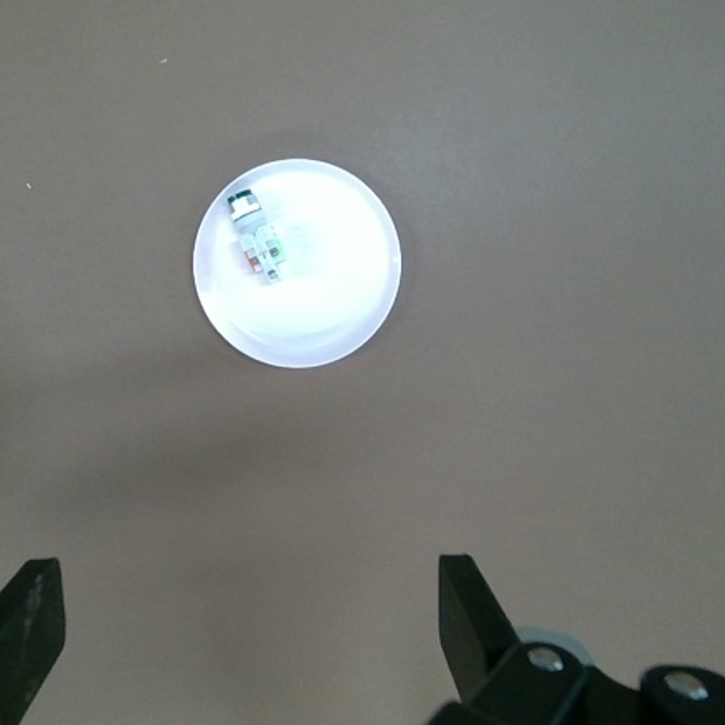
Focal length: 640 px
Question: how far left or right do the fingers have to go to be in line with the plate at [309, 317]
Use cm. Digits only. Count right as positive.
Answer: 3.0

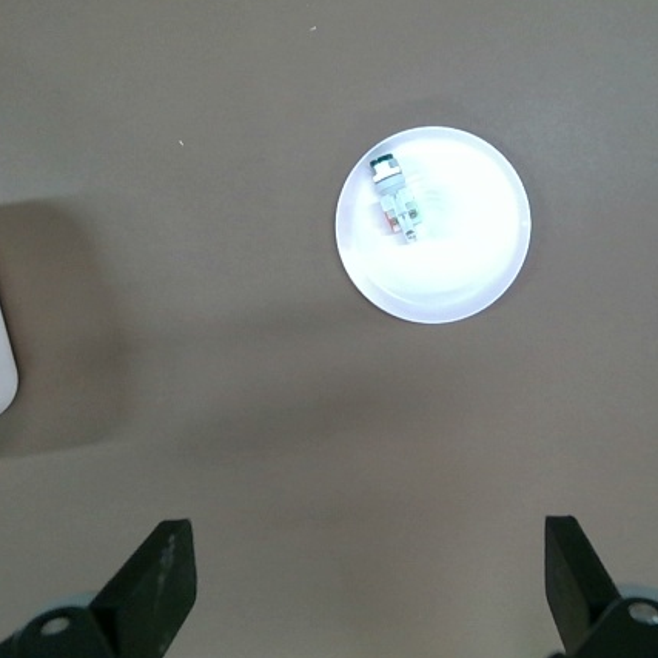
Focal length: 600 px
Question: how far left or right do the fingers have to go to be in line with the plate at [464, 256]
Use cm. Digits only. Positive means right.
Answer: 6.9

